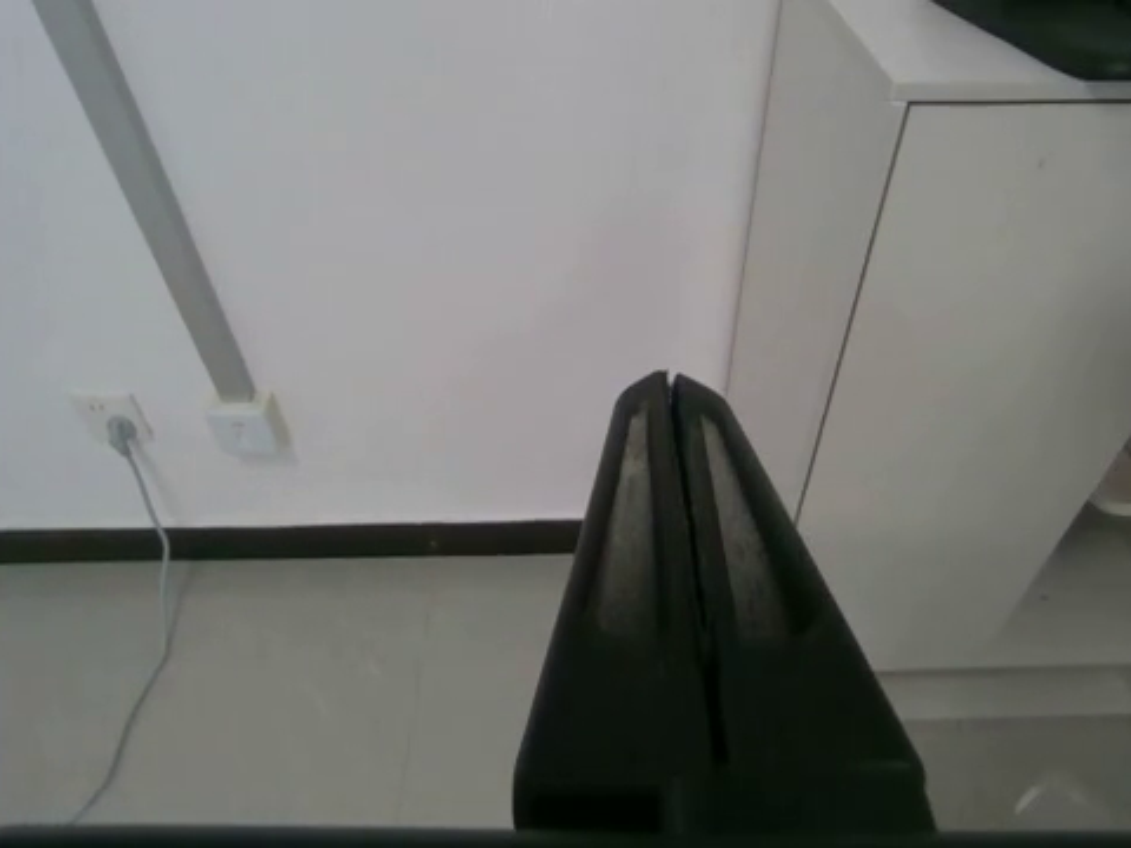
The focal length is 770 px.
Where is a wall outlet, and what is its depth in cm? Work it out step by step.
Location: (246, 422)
Opposite edges: (216, 434), (280, 421)
Span in the image = √((280 - 216)² + (434 - 421)²) = 65 px
True span ≈ 6.8 cm
Depth = focal length × true span / span in the image = 770 × 6.8 / 65 = 80.6 cm
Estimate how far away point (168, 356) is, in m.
0.749
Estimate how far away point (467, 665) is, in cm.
87.1
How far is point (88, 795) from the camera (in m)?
0.779
